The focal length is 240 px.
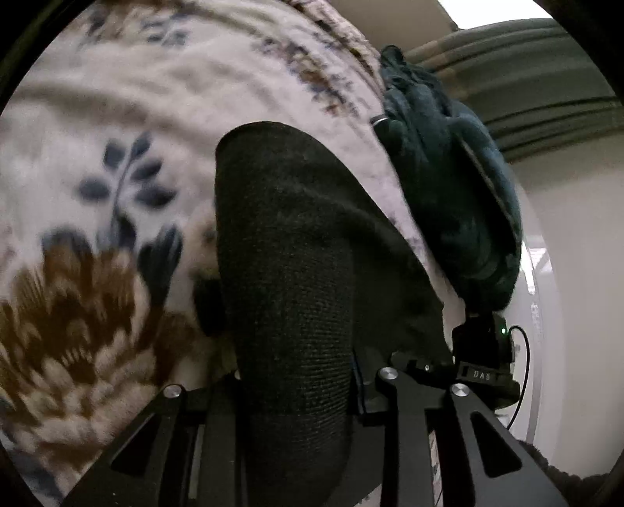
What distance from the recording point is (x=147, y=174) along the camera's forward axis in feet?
0.40

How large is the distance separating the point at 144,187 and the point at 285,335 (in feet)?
0.42

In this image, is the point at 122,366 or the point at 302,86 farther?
the point at 302,86

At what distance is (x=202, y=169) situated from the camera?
153 mm

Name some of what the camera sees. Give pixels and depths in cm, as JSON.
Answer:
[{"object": "floral fleece blanket", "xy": [117, 175], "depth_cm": 10.6}, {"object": "black knit garment", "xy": [287, 234], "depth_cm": 8.8}]

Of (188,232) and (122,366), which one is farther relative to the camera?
(188,232)

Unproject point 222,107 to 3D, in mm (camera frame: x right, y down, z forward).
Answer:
(-81, -143, 173)

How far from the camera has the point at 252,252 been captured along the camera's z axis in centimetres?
8.3

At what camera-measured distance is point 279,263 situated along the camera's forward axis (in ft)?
0.27

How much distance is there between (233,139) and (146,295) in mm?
98

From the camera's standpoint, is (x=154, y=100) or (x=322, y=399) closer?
(x=322, y=399)

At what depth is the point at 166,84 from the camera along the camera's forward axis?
0.13m

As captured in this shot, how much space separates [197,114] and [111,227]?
0.12 m

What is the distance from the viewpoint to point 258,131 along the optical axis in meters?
0.10

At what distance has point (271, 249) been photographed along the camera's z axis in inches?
3.29

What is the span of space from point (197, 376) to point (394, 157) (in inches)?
18.78

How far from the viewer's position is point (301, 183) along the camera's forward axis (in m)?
0.10

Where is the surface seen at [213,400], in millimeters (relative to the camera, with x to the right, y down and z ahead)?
(-34, 47, 68)
